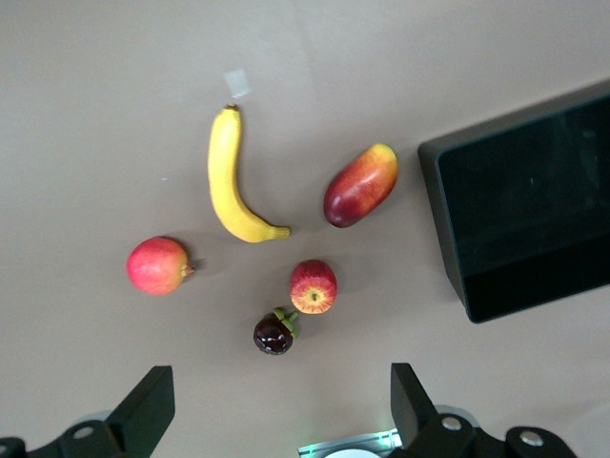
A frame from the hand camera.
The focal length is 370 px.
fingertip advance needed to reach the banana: 331 millimetres
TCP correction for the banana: 86 millimetres to the left, 55 millimetres up
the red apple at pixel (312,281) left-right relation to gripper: right
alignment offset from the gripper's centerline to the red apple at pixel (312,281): 15 millimetres to the right, 32 millimetres down
